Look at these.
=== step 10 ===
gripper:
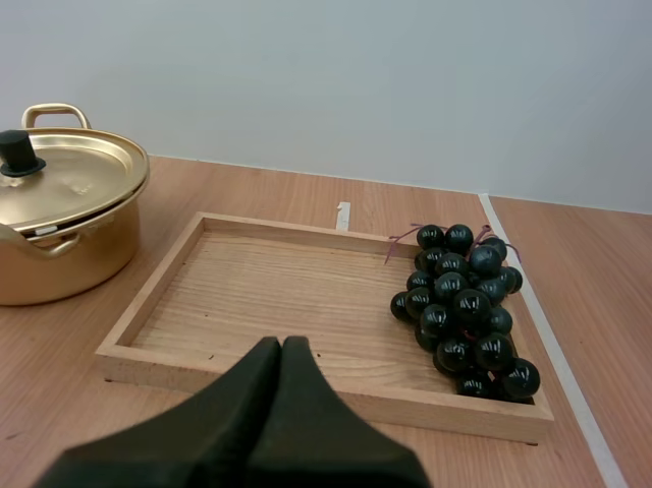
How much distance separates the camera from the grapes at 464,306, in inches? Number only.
8.9
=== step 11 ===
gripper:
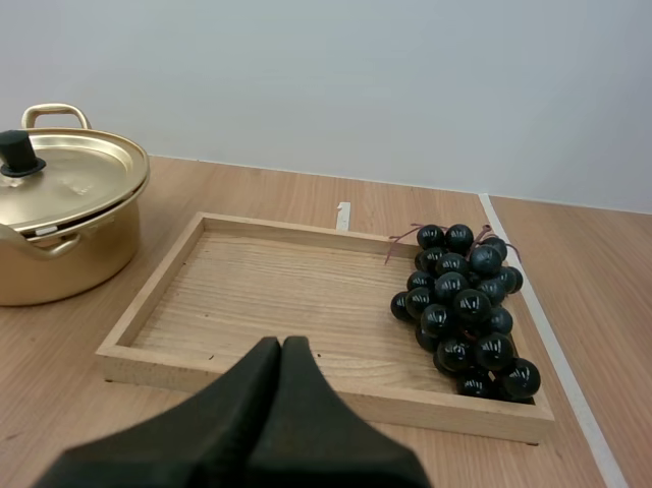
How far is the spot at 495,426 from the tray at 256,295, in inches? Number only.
7.0
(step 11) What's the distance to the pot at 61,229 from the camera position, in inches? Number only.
9.5
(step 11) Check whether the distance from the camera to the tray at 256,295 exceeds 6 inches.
Yes
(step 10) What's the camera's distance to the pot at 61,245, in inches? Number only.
9.7
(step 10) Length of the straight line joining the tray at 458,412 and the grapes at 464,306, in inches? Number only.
2.3
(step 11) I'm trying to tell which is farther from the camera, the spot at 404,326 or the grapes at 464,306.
spot at 404,326
